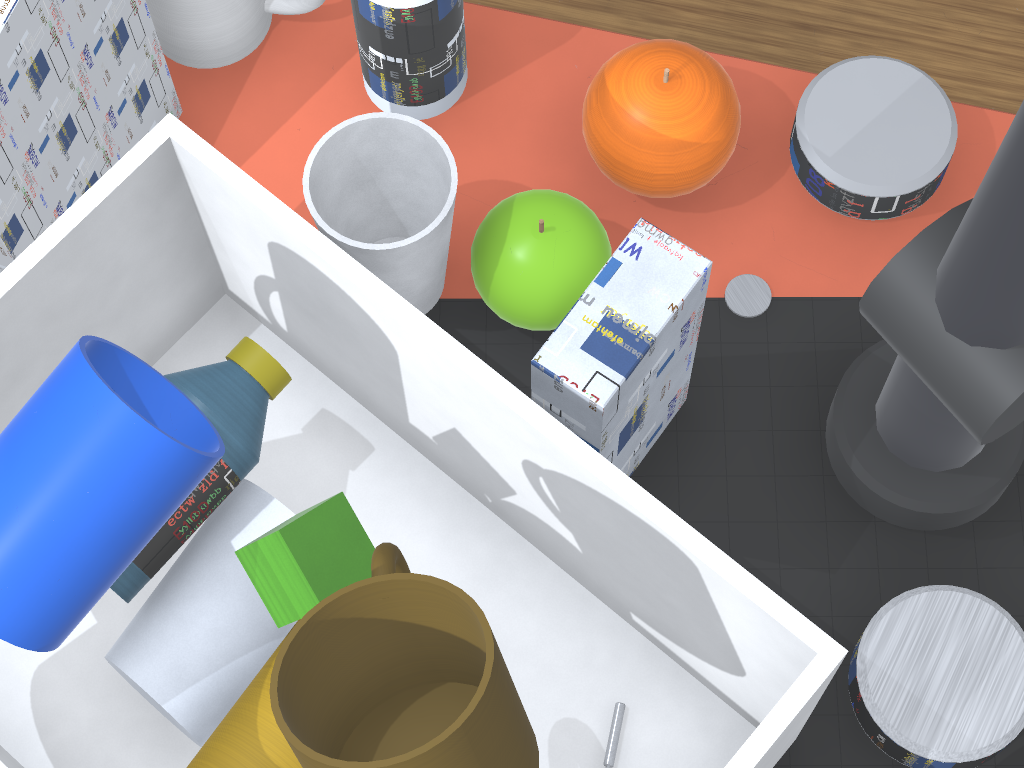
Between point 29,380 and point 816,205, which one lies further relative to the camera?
point 816,205

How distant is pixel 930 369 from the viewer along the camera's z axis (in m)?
0.833

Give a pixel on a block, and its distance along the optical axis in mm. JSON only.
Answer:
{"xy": [308, 558], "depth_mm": 828}

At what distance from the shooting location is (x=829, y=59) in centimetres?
138.8

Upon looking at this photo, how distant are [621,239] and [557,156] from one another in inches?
2.38

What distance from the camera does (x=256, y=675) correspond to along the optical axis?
2.794ft

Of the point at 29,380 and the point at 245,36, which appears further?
the point at 245,36

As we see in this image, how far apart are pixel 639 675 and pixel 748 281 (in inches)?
8.66

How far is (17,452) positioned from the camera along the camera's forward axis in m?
0.784

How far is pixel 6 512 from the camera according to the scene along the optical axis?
78.0 centimetres

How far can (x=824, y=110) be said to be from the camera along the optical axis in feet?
3.352

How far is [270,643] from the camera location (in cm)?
88.0

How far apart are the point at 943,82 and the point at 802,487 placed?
0.507 m

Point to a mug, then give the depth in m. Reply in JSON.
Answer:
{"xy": [90, 485], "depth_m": 0.776}

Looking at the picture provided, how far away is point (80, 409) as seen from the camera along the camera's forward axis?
0.775m

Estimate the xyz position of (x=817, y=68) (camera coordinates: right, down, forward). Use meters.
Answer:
(0.221, -0.228, 1.402)

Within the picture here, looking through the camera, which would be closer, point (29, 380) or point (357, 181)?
point (29, 380)

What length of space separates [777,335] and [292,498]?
26.5cm

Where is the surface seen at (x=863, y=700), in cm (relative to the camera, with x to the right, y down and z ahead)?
(16.4, 14.8, 90.7)
